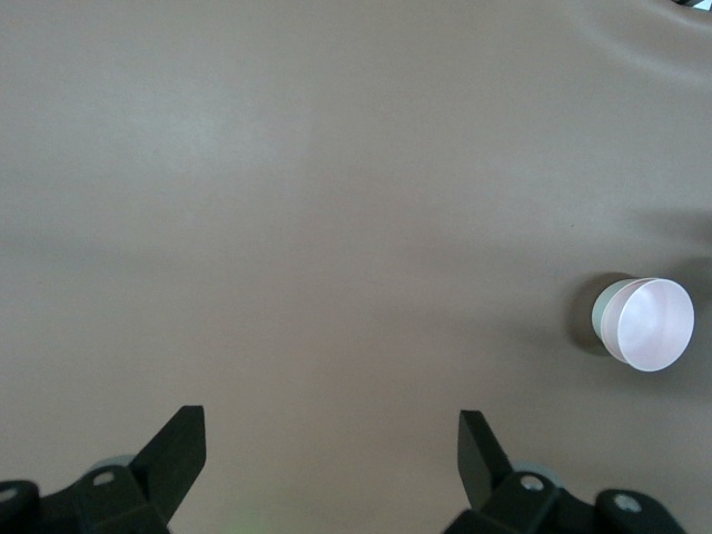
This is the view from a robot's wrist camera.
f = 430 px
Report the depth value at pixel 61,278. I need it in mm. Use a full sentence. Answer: Looking through the camera, pixel 61,278 is about 576 mm away.
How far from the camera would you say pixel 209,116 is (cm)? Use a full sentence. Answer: From the lens, pixel 209,116 is about 54.4 cm away.
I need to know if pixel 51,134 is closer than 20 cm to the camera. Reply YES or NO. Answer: NO
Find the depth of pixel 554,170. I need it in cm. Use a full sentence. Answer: Measured from the camera, pixel 554,170 is 56.2 cm away.
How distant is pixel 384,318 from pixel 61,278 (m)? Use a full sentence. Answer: From pixel 61,278 to pixel 384,318 it is 0.439 m.
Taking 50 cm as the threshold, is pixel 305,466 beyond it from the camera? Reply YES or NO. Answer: YES
